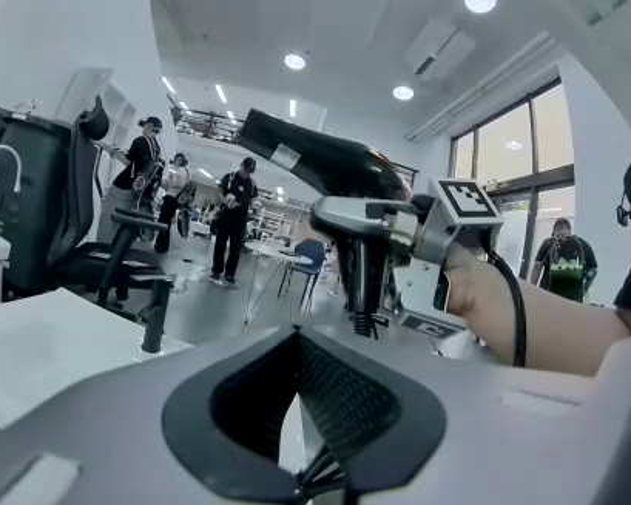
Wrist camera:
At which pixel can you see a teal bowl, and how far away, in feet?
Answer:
I don't see a teal bowl.
Please give distance of the surface at (x=318, y=314) from the dryer seen at (x=313, y=155). Tell me briefly.
Answer:
approx 8.7 ft
